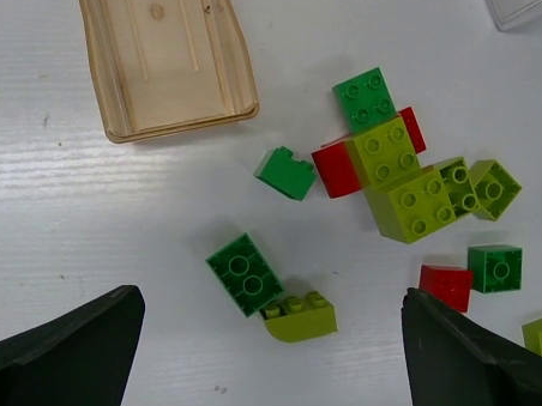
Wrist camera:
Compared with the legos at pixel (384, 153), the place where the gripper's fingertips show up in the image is lower.
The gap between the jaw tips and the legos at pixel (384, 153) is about 5.9 inches.
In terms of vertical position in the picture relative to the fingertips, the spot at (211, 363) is further down.
